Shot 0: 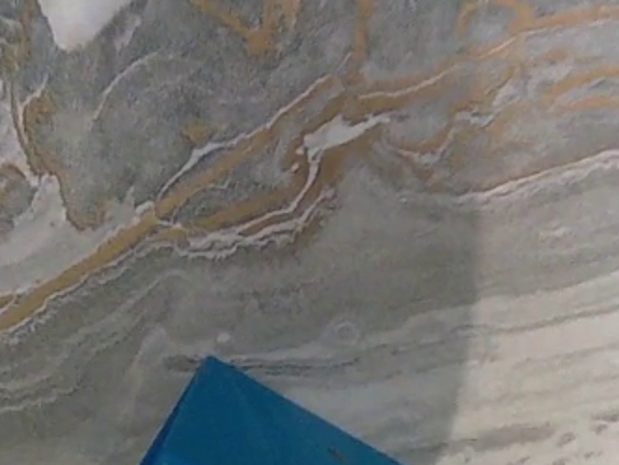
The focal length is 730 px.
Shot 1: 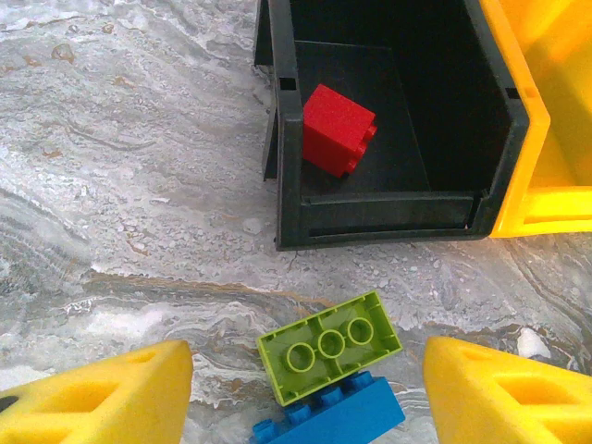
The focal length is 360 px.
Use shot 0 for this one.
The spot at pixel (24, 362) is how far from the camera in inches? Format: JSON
{"value_in": 4.1}
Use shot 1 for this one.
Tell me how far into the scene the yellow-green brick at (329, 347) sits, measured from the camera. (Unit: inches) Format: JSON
{"value_in": 7.0}
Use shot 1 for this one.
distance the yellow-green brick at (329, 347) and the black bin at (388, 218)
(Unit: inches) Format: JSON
{"value_in": 2.8}
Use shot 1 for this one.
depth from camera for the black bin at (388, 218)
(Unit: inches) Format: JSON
{"value_in": 7.3}
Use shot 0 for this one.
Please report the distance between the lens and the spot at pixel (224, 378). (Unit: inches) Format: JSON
{"value_in": 3.9}
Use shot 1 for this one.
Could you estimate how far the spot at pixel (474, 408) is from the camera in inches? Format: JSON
{"value_in": 2.6}
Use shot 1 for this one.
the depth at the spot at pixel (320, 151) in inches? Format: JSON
{"value_in": 8.5}
